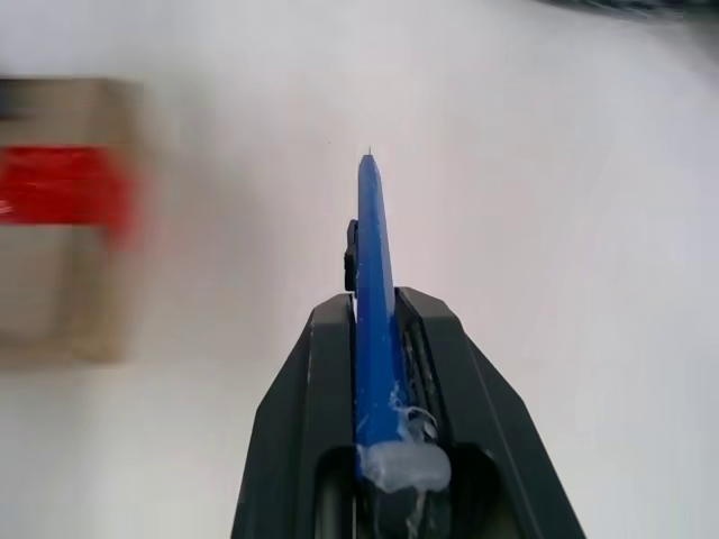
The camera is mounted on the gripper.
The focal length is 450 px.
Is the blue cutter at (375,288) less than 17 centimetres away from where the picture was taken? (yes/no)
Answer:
Yes.
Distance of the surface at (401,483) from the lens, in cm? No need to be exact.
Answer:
Roughly 6 centimetres from the viewpoint.
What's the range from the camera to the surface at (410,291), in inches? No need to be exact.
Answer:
Roughly 3 inches.
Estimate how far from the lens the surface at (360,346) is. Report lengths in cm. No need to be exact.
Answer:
The camera is 7 centimetres from the surface at (360,346).
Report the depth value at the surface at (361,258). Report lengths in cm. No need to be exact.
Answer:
10 centimetres from the camera.
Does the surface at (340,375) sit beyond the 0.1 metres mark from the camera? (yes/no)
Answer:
No.
